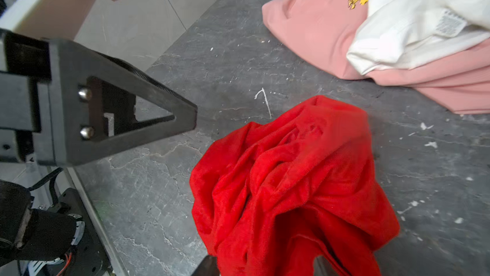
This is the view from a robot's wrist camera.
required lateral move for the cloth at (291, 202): right
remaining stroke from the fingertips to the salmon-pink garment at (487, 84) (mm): 160
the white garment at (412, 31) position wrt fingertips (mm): 178 right, 103 up, 204 forward
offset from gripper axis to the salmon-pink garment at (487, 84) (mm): 248 right, 53 up
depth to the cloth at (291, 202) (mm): 141
